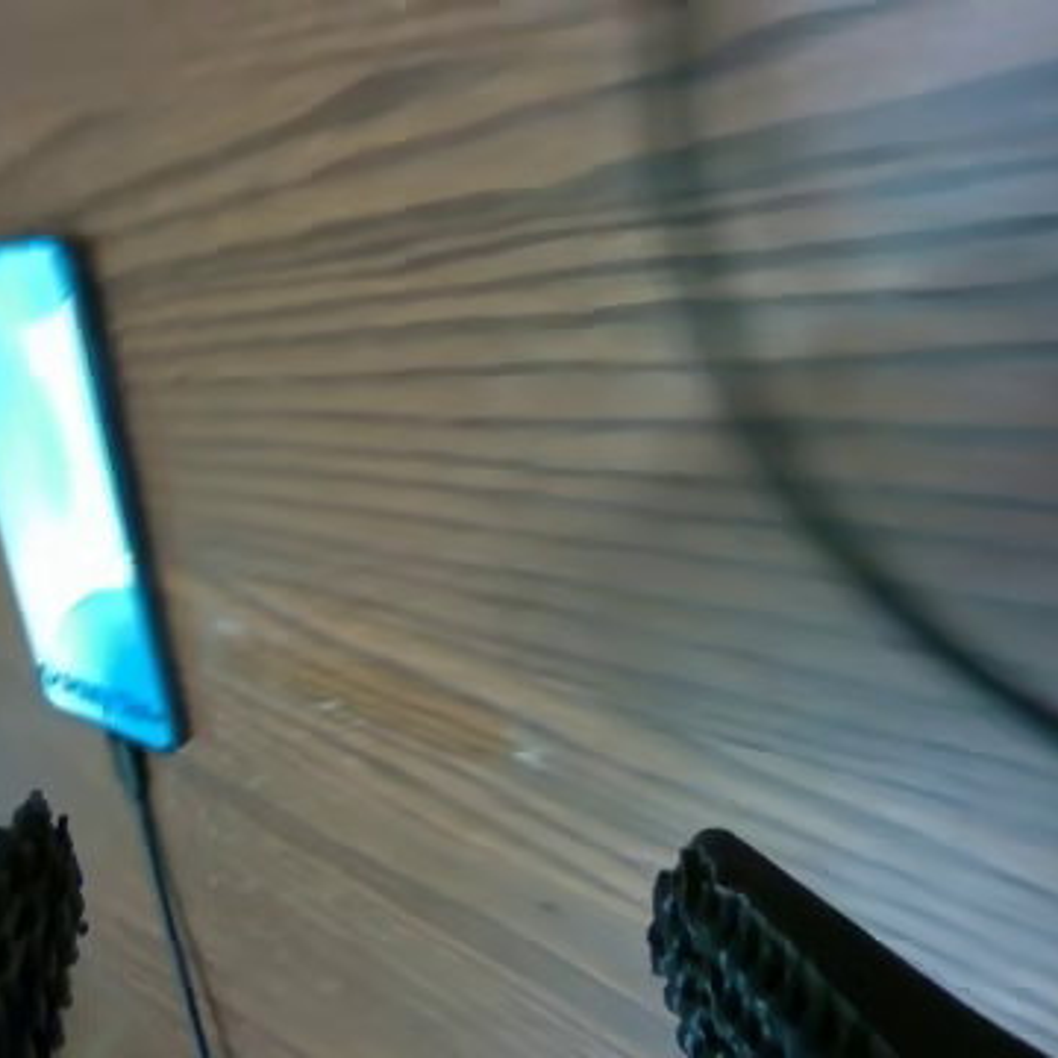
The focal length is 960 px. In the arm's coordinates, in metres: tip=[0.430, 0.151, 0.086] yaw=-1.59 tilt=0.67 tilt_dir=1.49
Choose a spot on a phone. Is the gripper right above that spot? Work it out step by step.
Phone: pixel (10, 289)
Where the gripper would land: (742, 565)
Gap right in the image ~ -0.209 m
Gap up in the image ~ 0.027 m
Image right, in the arm's axes = (cos(yaw), sin(yaw)) = (cos(-1.59), sin(-1.59)) = (-0.019, -1.000)
Image up, in the arm's axes = (-sin(yaw), cos(yaw)) = (1.000, -0.019)
Move = gap right * image right + gap up * image up = -0.209 * (-0.019, -1.000) + 0.027 * (1.000, -0.019) = (0.031, 0.208) m
Target = tip + move = (0.430, 0.151) + (0.031, 0.208) = (0.461, 0.359) m
Length of the move = sqrt(0.031**2 + 0.208**2) = 0.210 m
Lined up (within 0.02 m)? 0.210 >= 0.02, so no
